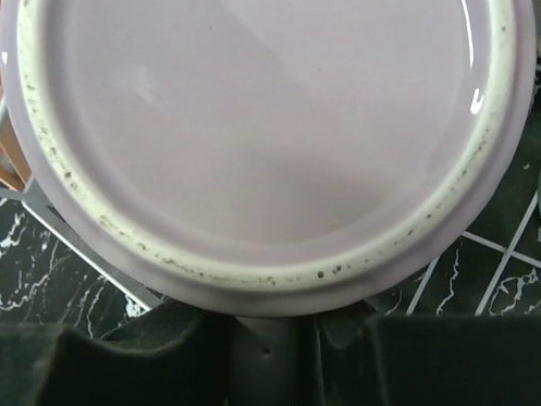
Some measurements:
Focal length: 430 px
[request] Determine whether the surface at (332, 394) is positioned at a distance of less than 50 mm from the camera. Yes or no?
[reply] no
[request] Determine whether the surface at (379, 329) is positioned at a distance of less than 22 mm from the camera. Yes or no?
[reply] no
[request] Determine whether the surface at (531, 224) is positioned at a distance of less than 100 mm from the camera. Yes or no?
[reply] no
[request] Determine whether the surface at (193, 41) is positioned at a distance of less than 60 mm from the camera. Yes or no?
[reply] no
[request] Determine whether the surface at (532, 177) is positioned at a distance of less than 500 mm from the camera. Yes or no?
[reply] yes
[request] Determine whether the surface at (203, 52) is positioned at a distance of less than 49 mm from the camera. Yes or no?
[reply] no
